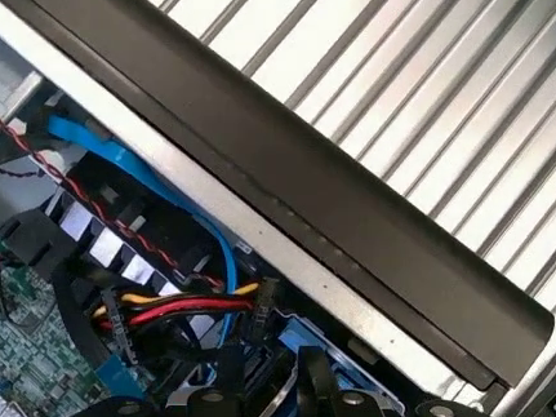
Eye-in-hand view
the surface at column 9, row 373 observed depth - 31 cm
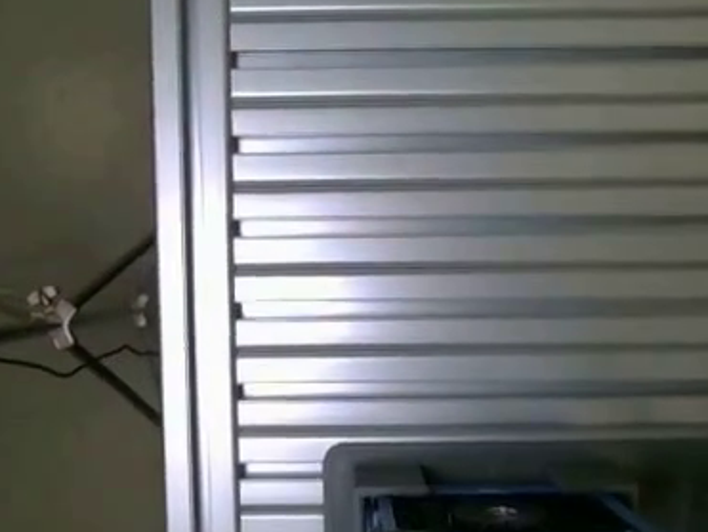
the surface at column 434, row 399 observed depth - 37 cm
